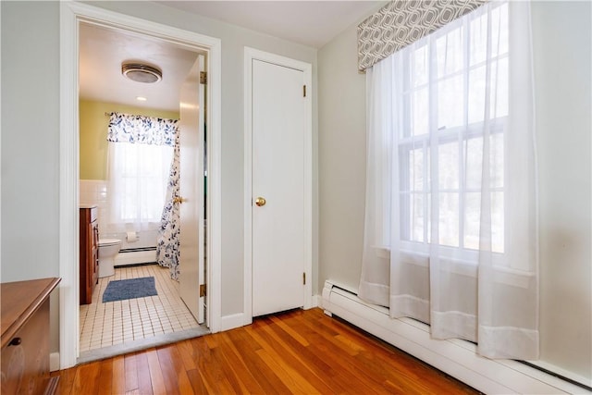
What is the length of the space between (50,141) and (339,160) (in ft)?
6.27

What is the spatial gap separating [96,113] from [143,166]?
0.94 meters

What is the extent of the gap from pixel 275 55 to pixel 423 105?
4.31ft

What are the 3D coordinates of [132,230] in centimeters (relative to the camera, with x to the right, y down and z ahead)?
(-243, 50, 424)

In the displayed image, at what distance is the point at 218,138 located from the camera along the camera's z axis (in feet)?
6.98

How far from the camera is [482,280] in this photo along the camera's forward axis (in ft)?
4.38

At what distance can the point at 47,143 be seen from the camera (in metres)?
1.64

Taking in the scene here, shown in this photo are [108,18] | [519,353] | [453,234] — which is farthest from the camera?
[108,18]

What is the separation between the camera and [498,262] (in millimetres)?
1335

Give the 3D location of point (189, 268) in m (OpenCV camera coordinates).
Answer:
(-0.93, 0.62, 2.47)

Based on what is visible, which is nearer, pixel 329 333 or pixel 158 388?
pixel 158 388

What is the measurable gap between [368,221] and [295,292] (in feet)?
3.21

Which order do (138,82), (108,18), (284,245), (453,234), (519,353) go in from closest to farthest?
1. (519,353)
2. (453,234)
3. (108,18)
4. (284,245)
5. (138,82)

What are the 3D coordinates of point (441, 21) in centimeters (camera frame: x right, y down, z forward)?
(78, -94, 153)

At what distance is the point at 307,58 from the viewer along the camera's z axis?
8.38 ft

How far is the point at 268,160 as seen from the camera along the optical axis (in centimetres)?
235

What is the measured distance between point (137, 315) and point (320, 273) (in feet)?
5.21

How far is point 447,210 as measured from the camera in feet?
5.06

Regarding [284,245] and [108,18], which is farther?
[284,245]

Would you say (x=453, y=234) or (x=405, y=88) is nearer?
(x=453, y=234)

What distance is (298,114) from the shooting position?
8.18 ft

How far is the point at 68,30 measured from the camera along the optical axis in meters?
1.67

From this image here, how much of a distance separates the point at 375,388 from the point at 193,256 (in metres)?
1.60
